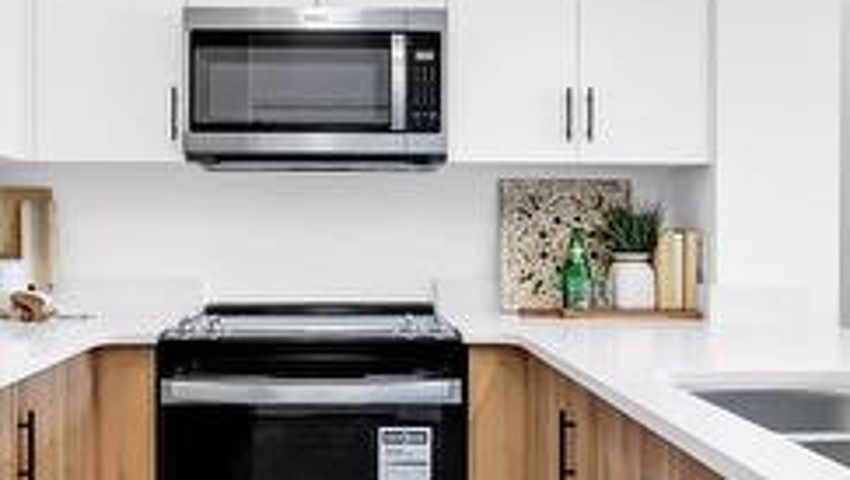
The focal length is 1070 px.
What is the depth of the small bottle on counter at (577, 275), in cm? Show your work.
Endpoints: (573, 228), (580, 311)
Actual size ≈ 25.4 cm
Size in pixels = √((580 − 573)² + (311 − 228)²) = 83 px
Depth = focal length × actual size / size in pixels = 1070 × 25.4 / 83 = 327.4 cm
